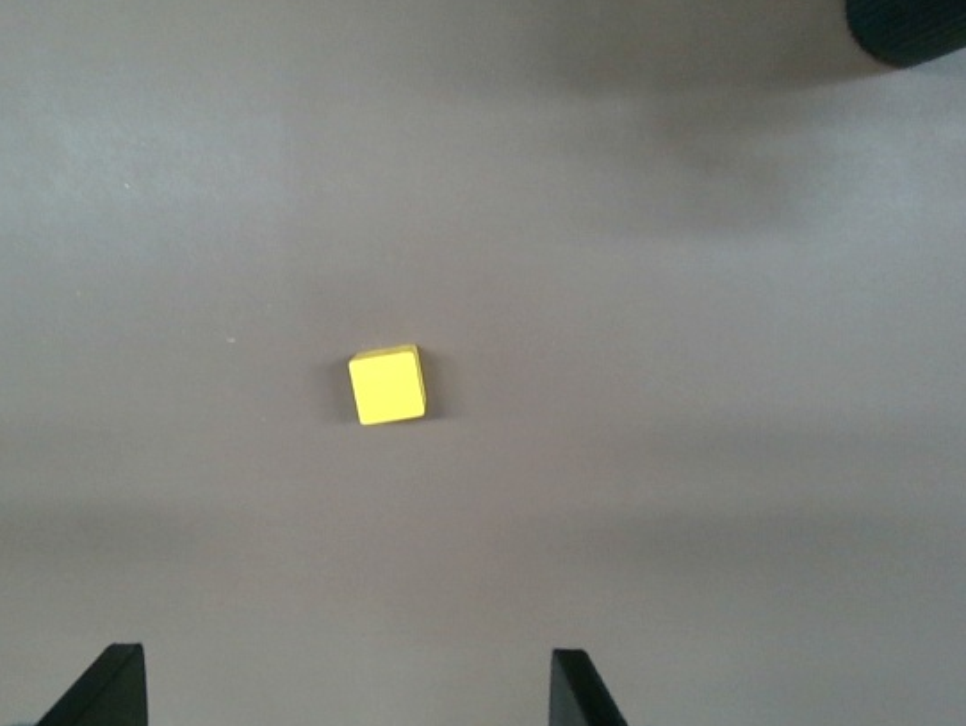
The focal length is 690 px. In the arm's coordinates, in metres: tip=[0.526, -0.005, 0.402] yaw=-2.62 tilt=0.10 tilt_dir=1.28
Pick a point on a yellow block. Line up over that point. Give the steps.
Yellow block: at (389, 393)
Spot straight below the gripper: (416, 405)
Gap right in the picture ≈ -0.020 m
Gap up in the picture ≈ 0.009 m
Picture right, in the arm's axes = (cos(yaw), sin(yaw)) = (cos(-2.62), sin(-2.62)) = (-0.867, -0.498)
Picture up, in the arm's axes = (-sin(yaw), cos(yaw)) = (0.498, -0.867)
Move = gap right × picture right + gap up × picture up = -0.020 × (-0.867, -0.498) + 0.009 × (0.498, -0.867) = (0.022, 0.002) m
New position = tip + move = (0.526, -0.005) + (0.022, 0.002) = (0.548, -0.003) m
Length of the move = √(0.022² + 0.002²) = 0.022 m
Lined up before moving (within 0.02 m)? 0.022 ≥ 0.02, so no
